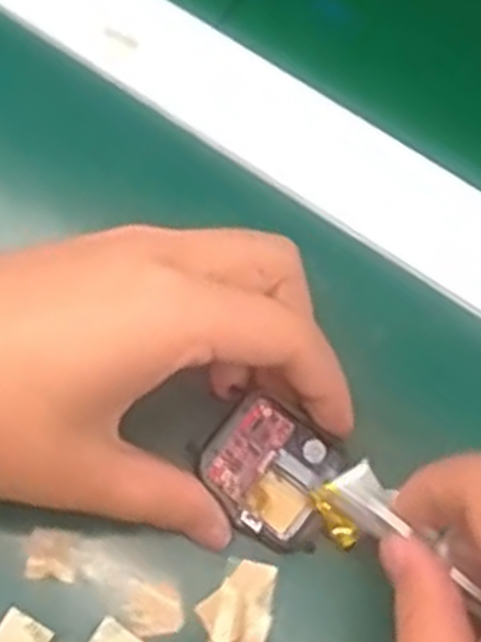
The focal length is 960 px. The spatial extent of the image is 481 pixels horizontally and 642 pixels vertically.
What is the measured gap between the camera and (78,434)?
25.4 cm

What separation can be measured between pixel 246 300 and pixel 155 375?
0.033 metres

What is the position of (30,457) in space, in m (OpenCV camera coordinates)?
(-0.055, 0.036, 0.252)

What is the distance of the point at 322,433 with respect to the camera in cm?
30.1

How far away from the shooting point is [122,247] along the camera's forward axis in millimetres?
261

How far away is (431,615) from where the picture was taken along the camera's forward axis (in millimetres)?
245

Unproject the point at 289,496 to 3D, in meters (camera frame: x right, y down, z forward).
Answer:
(0.015, 0.054, 0.303)

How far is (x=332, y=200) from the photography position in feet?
2.396

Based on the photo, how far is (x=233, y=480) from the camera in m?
0.294

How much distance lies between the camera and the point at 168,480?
28.0 centimetres

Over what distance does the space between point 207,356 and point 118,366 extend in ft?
0.084

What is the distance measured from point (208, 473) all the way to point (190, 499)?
0.012 metres

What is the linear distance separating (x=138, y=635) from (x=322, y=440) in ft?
0.264

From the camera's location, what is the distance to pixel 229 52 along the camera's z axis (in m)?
0.722

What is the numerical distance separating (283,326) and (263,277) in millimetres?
21

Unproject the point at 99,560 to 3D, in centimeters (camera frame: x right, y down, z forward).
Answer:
(-4.3, 7.3, 29.7)

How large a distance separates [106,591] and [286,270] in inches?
4.37

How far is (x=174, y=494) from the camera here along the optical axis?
280 millimetres
